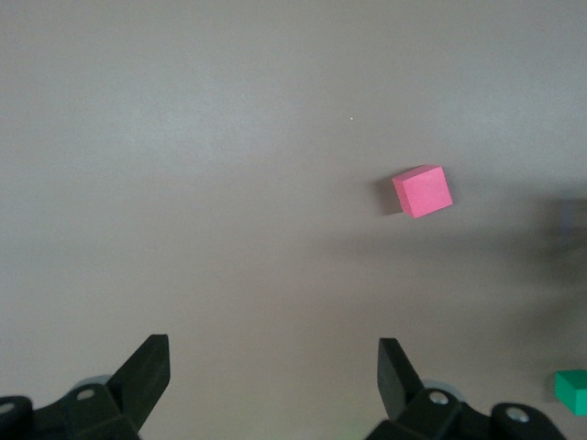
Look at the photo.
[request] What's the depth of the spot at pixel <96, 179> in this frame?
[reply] 0.588m
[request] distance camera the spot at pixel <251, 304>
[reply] 0.624m
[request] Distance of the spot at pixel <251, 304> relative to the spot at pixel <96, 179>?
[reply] 0.336m
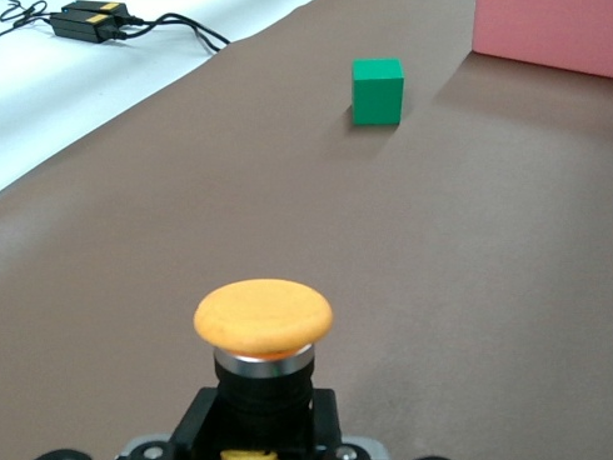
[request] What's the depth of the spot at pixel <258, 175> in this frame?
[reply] 0.448m
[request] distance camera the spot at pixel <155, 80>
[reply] 0.634m
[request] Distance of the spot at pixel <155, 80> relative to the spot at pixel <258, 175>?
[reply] 0.280m
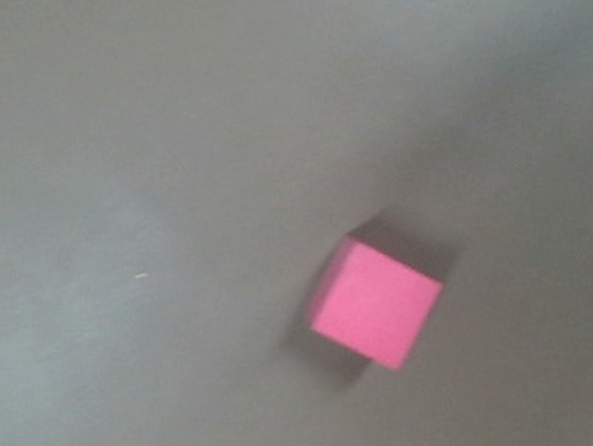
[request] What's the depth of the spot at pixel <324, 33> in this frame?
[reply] 0.475m
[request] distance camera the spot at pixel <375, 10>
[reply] 0.475m
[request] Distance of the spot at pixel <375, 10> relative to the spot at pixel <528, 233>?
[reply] 0.185m
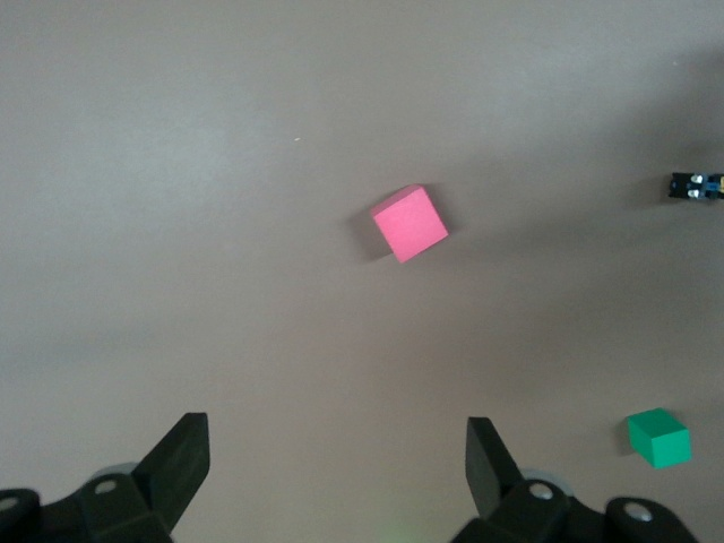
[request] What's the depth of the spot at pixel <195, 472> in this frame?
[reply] 0.141m
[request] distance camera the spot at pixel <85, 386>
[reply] 0.557m
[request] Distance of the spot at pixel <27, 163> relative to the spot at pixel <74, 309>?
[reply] 0.174m
